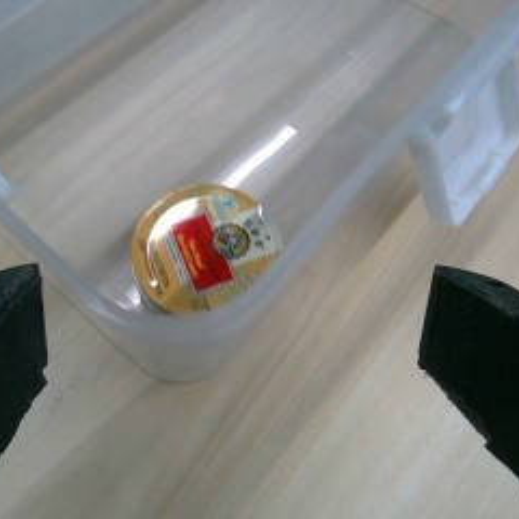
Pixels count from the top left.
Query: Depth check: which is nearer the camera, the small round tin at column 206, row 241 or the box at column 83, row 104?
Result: The small round tin is nearer.
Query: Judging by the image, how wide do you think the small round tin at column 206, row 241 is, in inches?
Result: That'd be about 2.7 in.
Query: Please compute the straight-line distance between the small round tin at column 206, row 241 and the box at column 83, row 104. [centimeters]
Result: approx 13.3 cm
